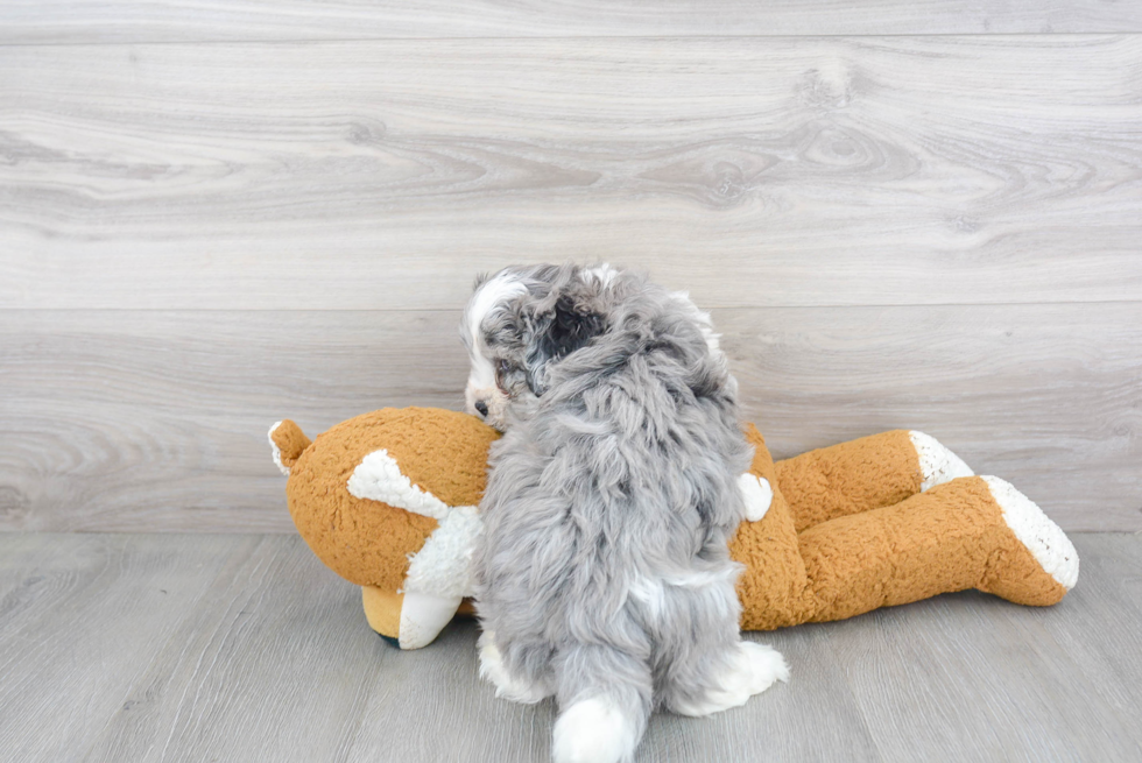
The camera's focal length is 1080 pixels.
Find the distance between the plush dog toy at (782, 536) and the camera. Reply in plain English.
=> 70.9cm from the camera.
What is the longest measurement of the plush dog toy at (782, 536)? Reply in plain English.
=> Estimated 51.0cm.
